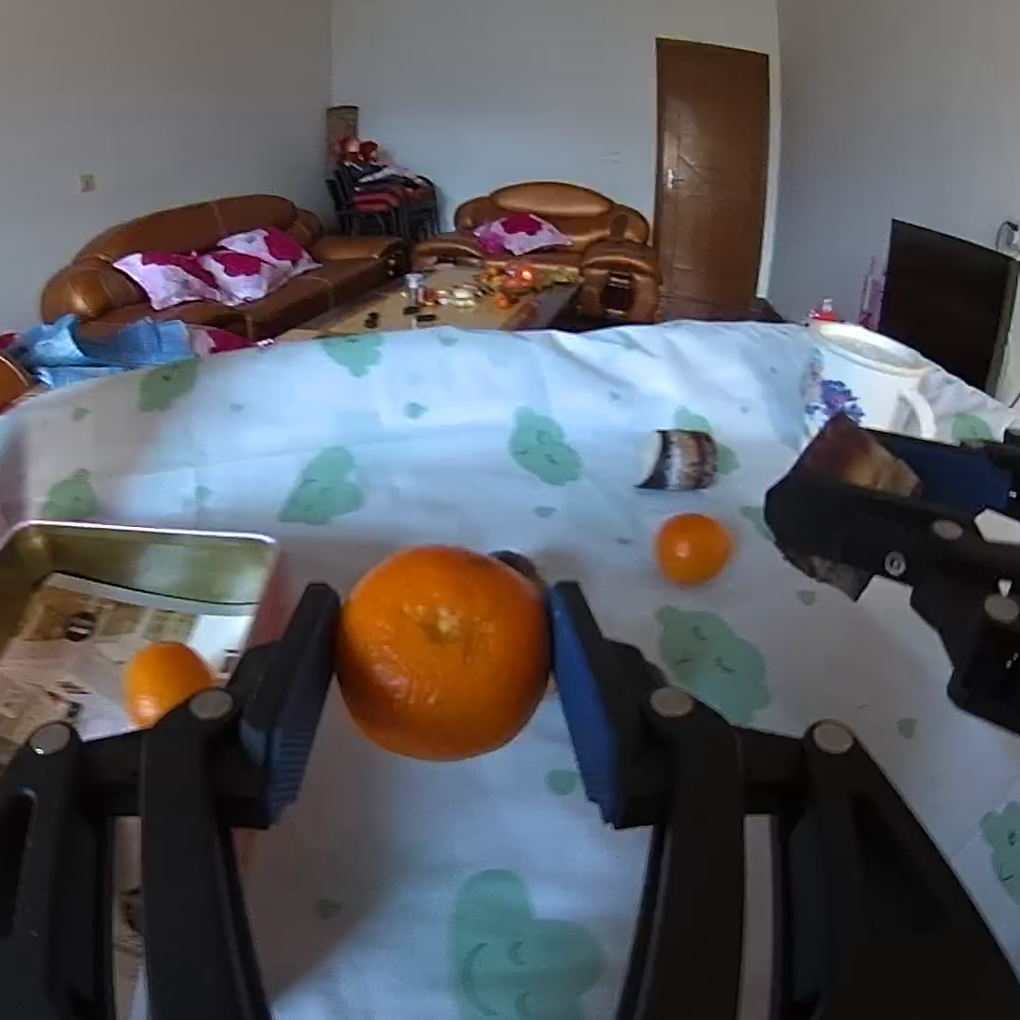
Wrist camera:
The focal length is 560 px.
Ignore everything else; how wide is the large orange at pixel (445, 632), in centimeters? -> 4.1 cm
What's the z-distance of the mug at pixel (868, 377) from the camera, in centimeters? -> 28.7 cm
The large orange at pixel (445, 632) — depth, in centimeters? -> 9.9 cm
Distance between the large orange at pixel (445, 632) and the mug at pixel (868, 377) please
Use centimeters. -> 34.7 cm
